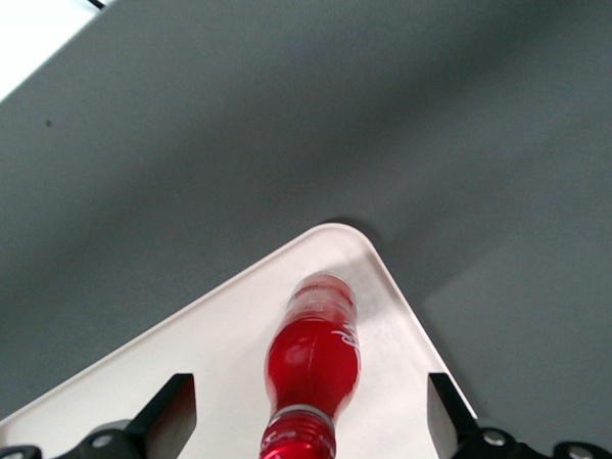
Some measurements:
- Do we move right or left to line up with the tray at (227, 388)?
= left
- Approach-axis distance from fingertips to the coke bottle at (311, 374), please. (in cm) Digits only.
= 2.1
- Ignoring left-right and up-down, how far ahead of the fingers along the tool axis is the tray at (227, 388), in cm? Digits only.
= 16.0
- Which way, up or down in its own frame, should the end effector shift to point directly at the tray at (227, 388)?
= down
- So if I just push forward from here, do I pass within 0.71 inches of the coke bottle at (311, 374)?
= yes
